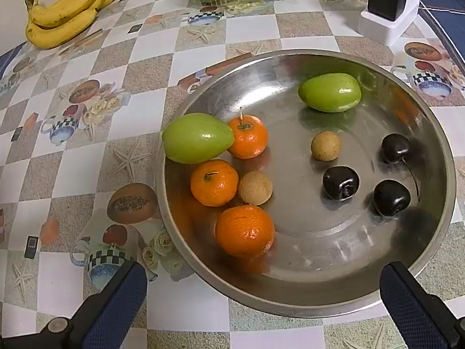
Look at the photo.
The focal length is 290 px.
Q: On a slide of this picture viewed from its reverse side, which way from the green mango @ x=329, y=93 is the orange @ x=245, y=232, left or right?
(A) left
(B) right
A: B
Q: If pixel rows were numbered from the bottom of the photo upward, which of the orange @ x=245, y=232 or the green mango would sit on a lower-numbered row?
(A) the green mango
(B) the orange
A: B
Q: For the green mango to have a smaller x coordinate than the orange @ x=245, y=232, which way must the x-axis increase across the image: right or left?
(A) right
(B) left
A: B
